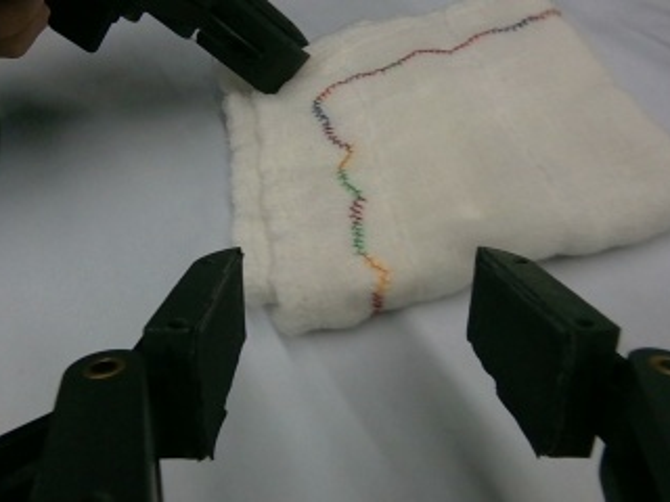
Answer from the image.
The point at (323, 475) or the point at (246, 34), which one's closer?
point at (323, 475)
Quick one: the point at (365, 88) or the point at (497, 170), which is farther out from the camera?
point at (365, 88)
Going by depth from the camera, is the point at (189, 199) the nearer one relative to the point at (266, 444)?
no
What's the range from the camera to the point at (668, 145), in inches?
6.0
